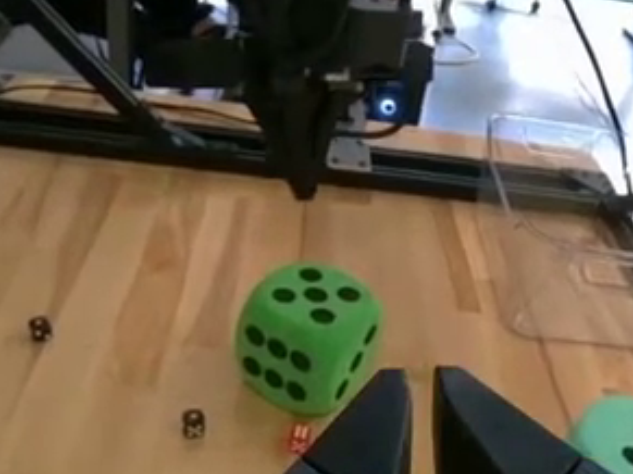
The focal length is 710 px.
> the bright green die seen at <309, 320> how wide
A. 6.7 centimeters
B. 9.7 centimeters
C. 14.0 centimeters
B
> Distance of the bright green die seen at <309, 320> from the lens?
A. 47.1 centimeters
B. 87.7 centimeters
A
